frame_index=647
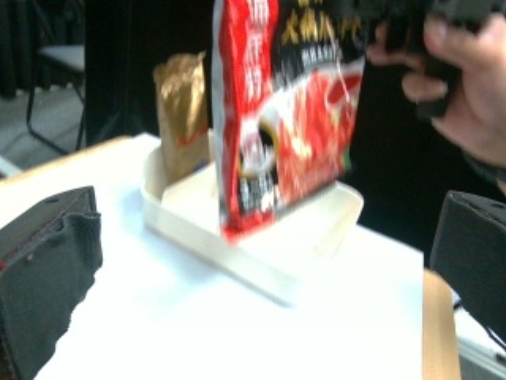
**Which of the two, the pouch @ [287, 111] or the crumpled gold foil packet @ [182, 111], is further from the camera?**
the crumpled gold foil packet

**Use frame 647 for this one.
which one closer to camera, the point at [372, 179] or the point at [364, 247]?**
the point at [364, 247]

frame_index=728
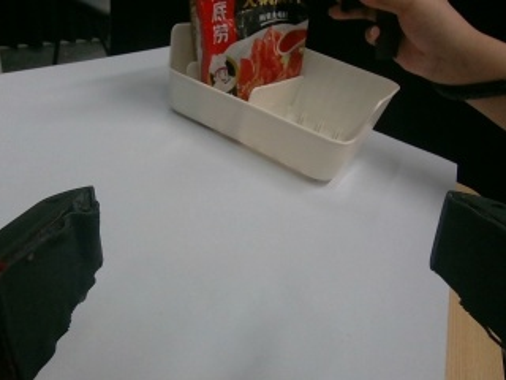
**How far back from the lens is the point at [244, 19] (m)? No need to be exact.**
0.36m

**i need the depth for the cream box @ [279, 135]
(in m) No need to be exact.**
0.34m

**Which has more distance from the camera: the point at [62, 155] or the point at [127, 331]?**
the point at [62, 155]

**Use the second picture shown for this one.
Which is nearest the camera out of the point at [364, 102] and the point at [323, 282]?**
the point at [323, 282]

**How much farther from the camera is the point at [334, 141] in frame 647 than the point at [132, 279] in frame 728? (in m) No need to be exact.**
0.09m

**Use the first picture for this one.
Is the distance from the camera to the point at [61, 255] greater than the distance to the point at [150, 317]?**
no

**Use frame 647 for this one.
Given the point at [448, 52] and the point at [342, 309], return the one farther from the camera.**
the point at [342, 309]

